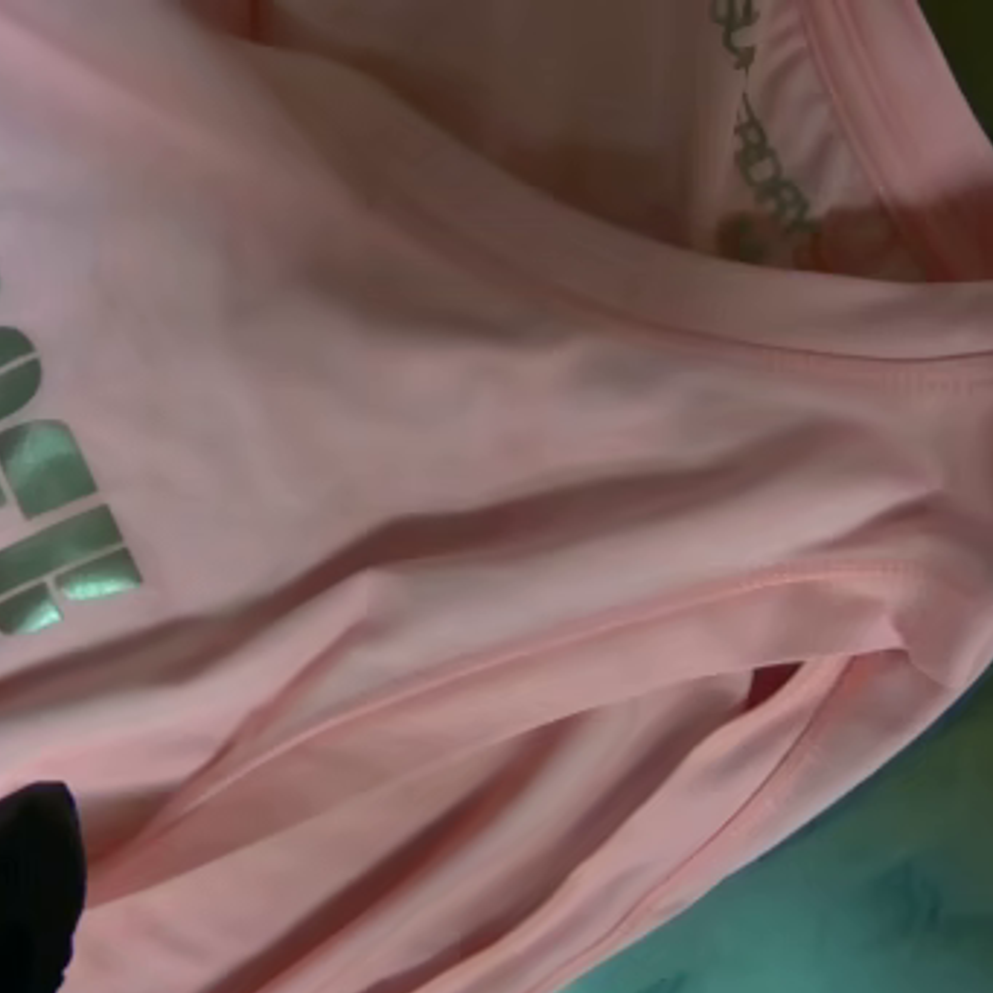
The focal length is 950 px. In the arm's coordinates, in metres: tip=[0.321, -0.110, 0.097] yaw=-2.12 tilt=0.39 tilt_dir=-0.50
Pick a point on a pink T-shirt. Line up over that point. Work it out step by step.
Pink T-shirt: at (251, 470)
Spot straight below the gripper: (557, 669)
Error right in the image ≈ -0.065 m
Error up in the image ≈ 0.041 m
Image right, in the arm's axes = (cos(yaw), sin(yaw)) = (cos(-2.12), sin(-2.12)) = (-0.522, -0.853)
Image up, in the arm's axes = (-sin(yaw), cos(yaw)) = (0.853, -0.522)
Move = error right × image right + error up × image up = -0.065 × (-0.522, -0.853) + 0.041 × (0.853, -0.522) = (0.069, 0.034) m
New position = tip + move = (0.321, -0.110) + (0.069, 0.034) = (0.390, -0.076) m
Length of the move = √(0.069² + 0.034²) = 0.077 m
Lined up to begin with (within 0.02 m)? 0.077 ≥ 0.02, so no
